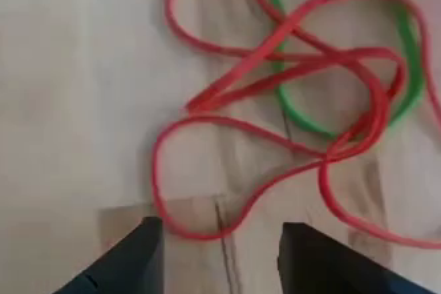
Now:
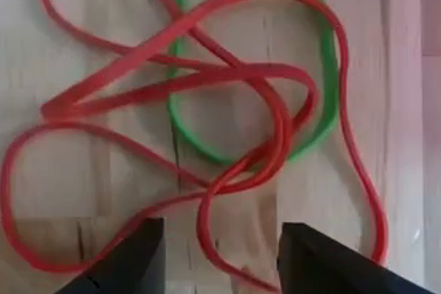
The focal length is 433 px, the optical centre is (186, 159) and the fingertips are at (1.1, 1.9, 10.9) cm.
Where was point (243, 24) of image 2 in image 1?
[335, 19]
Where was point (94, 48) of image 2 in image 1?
[214, 56]
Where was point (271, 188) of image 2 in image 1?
[373, 153]
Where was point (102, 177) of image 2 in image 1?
[230, 158]
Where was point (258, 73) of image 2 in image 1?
[352, 57]
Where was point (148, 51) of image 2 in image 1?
[260, 51]
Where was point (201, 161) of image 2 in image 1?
[310, 137]
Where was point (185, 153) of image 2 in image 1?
[295, 132]
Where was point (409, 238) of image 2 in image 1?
out of view
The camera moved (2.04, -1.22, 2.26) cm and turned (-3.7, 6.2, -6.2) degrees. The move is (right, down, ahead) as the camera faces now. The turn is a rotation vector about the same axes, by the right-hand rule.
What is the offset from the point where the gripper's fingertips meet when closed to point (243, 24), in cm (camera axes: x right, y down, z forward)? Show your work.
Same point in image 1: (335, 19)
Lens distortion: small
With the camera's turn undone = (335, 19) rotated by (3.7, -6.2, 6.2) degrees = (302, 7)
Shift in x = 302 − 243 = 59 px
Pixels from centre = 302 − 186 = 116 px
Depth = (focal length × move right − pixels from centre × move ahead) / shift = (433 × 2.04 − 116 × 2.26) / 59 = (883.32 − 262.16) / 59 = 621.16 / 59 = 10.5 cm
Right of the camera = (x − centre x) × depth / focal length = (243 − 186) × 10.5 / 433 = 1.4 cm
Down from the camera = (y − centre y) × depth / focal length = (24 − 159) × 10.5 / 433 = -3.3 cm
Offset = (right, down, depth) − fingertips = (1.4, -3.3, 10.5) − (1.1, 1.9, 10.9) = (0.3, -5.2, -0.4) cm
Between the fingers? no
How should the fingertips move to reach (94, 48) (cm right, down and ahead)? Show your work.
Same point in image 1: (214, 56)
Lens distortion: small
With the camera's turn undone = (214, 56) rotated by (3.7, -6.2, 6.2) degrees = (180, 27)
Shift in x = 180 − 94 = 86 px
Pixels from centre = 180 − 186 = -6 px
Depth = (focal length × move right − pixels from centre × move ahead) / shift = (433 × 2.04 − (-6) × 2.26) / 86 = (883.32 − (-13.56)) / 86 = 896.88 / 86 = 10.4 cm
Right of the camera = (x − centre x) × depth / focal length = (94 − 186) × 10.4 / 433 = -2.2 cm
Down from the camera = (y − centre y) × depth / focal length = (48 − 159) × 10.4 / 433 = -2.7 cm
Offset = (right, down, depth) − fingertips = (-2.2, -2.7, 10.4) − (1.1, 1.9, 10.9) = (-3.3, -4.6, -0.5) cm
Between the fingers? no
